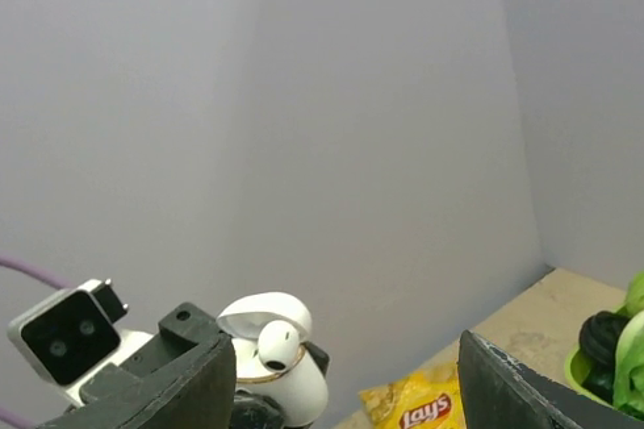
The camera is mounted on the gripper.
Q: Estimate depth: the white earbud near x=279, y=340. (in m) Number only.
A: 0.185
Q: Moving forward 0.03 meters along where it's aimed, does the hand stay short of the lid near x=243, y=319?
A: yes
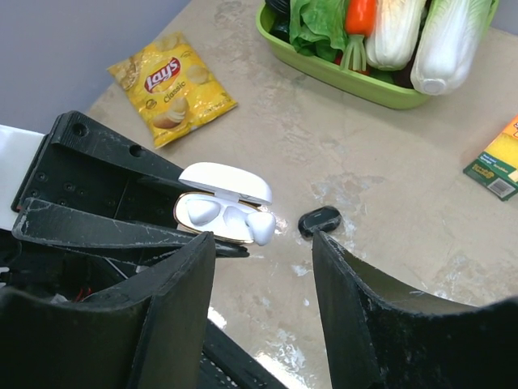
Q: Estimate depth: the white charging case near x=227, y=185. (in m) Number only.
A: 0.170
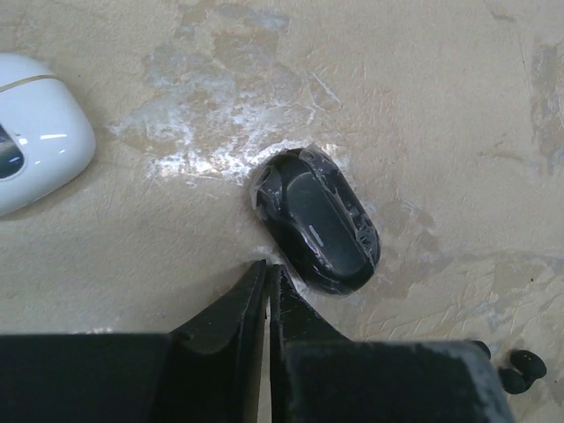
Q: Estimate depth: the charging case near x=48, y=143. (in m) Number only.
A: 0.108
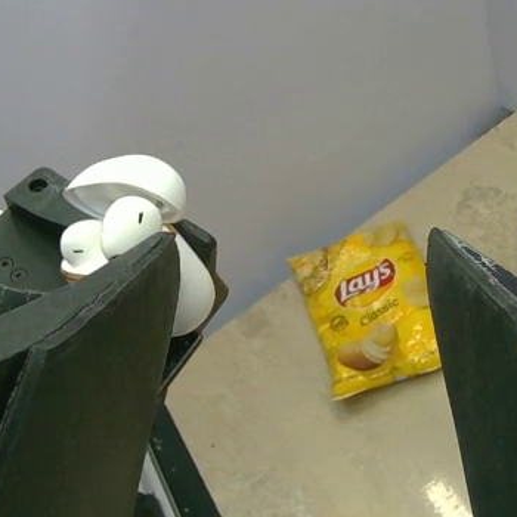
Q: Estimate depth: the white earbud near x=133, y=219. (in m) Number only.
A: 0.147
